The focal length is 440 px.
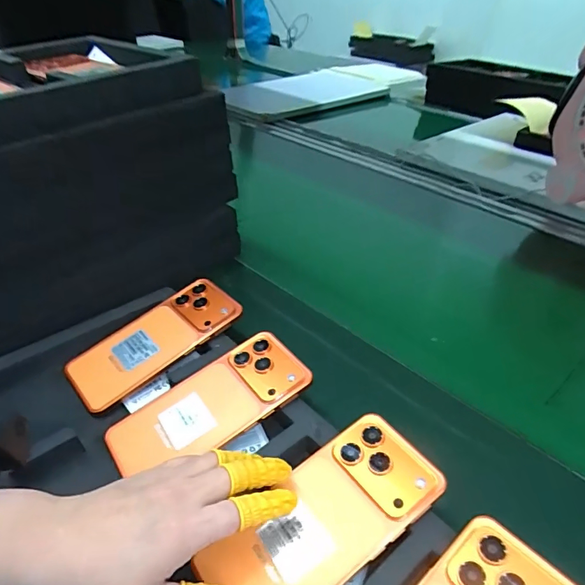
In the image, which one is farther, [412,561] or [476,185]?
[476,185]

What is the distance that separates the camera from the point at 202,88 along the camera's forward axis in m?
0.504

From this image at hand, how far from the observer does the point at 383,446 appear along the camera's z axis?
300 mm

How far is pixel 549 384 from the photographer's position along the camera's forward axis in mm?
779

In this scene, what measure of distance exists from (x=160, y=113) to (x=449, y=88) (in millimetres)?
1172

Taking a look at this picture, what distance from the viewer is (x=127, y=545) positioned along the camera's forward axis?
20.8cm

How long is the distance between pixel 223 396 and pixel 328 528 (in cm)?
13.6

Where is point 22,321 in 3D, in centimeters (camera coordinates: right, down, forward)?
(-25.2, 3.0, 41.2)

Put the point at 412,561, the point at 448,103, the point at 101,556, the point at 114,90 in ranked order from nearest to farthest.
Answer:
1. the point at 101,556
2. the point at 412,561
3. the point at 114,90
4. the point at 448,103

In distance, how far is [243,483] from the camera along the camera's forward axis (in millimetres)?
256

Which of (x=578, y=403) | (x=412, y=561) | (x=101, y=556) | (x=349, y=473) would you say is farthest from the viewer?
(x=578, y=403)

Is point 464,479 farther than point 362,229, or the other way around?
point 362,229

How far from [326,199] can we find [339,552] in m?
0.704

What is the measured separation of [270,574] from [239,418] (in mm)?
117

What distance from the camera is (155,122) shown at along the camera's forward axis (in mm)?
449

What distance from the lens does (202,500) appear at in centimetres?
23.7

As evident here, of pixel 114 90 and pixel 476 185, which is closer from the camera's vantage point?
pixel 114 90

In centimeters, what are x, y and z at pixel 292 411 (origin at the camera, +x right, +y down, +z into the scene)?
(0.0, 9.9, 34.8)

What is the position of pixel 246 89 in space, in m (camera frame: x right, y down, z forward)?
(-0.131, -0.568, 1.324)

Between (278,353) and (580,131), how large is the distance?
25.43 inches

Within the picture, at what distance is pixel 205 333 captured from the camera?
41.5 cm

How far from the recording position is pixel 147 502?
229 millimetres

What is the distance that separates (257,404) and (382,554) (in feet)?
0.470
